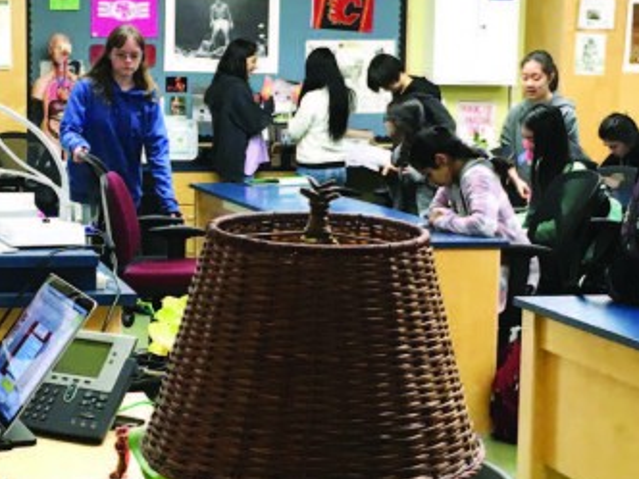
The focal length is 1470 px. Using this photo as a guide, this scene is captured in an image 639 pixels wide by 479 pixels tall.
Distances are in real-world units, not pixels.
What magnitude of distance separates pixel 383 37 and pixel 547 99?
1.73 metres

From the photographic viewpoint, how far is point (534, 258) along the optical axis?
526 cm

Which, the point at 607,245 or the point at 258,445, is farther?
the point at 607,245

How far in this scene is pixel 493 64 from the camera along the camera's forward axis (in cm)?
884

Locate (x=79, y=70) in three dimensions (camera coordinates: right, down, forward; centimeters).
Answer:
(-133, -94, 811)

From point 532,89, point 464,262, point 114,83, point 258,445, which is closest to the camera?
point 258,445

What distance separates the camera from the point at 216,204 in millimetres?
7394

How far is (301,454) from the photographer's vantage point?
123cm

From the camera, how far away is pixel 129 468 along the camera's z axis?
235 cm

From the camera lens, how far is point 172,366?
1.33m

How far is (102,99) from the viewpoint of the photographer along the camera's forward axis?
575cm

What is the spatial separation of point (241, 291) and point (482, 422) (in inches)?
147

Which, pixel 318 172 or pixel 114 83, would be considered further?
pixel 318 172

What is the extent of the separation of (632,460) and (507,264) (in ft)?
5.88

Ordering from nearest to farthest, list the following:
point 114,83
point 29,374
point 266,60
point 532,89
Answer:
point 29,374 → point 114,83 → point 532,89 → point 266,60

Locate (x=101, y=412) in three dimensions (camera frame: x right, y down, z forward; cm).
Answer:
(-38, 30, 256)

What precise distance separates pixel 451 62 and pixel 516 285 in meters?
3.85

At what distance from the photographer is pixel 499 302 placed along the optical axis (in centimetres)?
506

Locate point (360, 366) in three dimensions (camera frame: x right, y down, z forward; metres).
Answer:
(0.03, 0.11, 1.24)

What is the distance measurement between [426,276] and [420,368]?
8 cm

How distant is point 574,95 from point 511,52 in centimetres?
46

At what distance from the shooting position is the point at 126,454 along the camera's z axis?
229 cm

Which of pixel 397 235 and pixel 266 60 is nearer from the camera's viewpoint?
pixel 397 235
